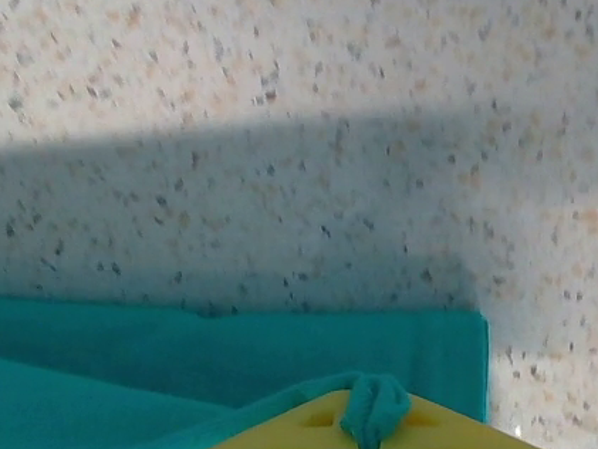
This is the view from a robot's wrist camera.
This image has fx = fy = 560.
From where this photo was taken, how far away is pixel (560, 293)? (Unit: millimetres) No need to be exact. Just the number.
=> 144
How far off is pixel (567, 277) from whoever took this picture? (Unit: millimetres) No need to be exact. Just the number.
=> 143
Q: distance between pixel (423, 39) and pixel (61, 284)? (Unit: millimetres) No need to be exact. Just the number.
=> 125
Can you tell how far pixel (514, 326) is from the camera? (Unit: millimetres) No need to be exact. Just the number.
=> 147
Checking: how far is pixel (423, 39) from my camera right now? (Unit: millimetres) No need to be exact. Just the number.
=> 143
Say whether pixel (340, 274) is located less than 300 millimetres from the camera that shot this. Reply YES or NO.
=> YES.
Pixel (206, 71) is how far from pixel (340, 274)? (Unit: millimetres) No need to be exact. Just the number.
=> 67
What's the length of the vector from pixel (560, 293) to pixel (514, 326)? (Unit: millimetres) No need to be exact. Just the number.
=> 15
